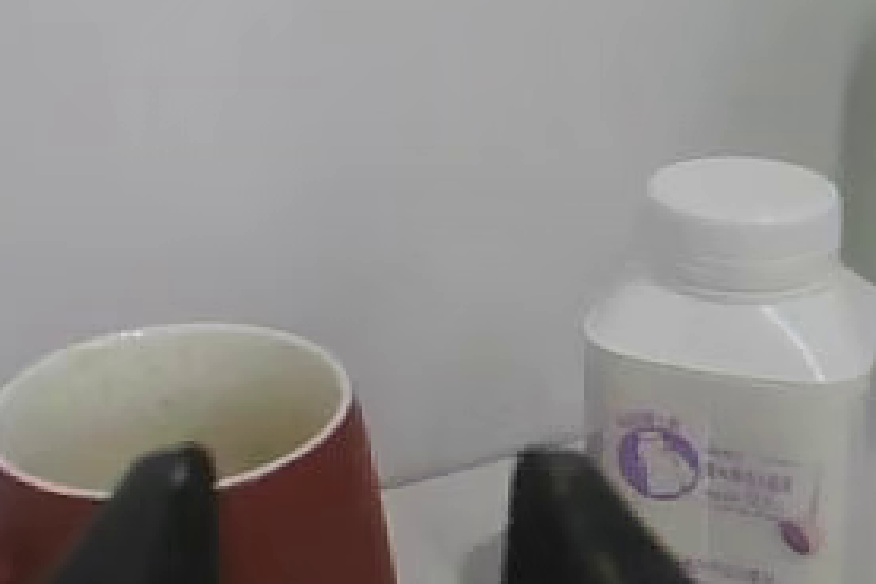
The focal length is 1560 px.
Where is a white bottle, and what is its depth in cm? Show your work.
Position in the image: (734, 353)
Edges: (589, 425), (874, 441)
Size in the image = √((874 − 589)² + (441 − 425)²) = 285 px
Real size ≈ 5.5 cm
Depth = focal length × real size / size in the image = 1560 × 5.5 / 285 = 30.1 cm
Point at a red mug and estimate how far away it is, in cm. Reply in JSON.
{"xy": [239, 388], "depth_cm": 35.9}
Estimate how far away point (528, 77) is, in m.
0.44
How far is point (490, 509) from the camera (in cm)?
42.8
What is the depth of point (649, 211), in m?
0.33
